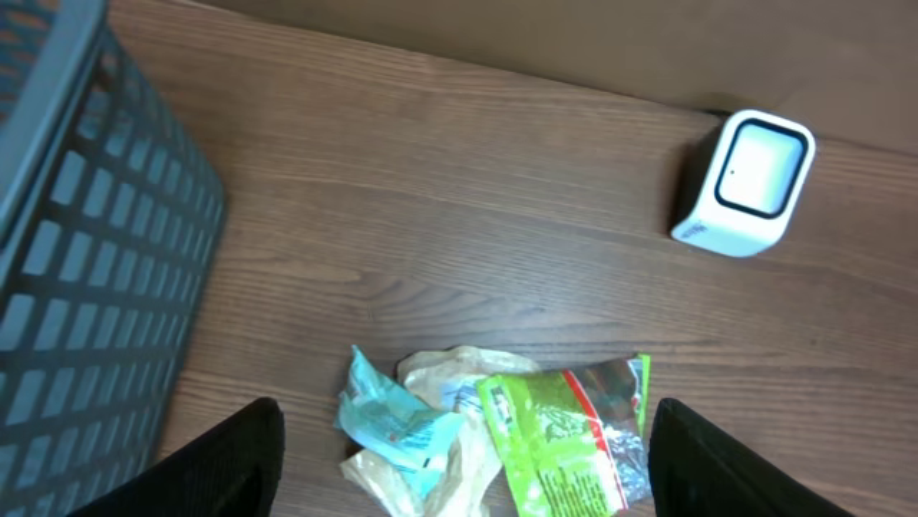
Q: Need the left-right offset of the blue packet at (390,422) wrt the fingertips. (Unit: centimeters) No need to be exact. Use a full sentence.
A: The lateral move that lines the hand up with the blue packet at (390,422) is 6 centimeters left.
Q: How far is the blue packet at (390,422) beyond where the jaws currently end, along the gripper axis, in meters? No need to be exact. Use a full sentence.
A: For the fingertips to be even with the blue packet at (390,422), the arm must advance 0.21 meters.
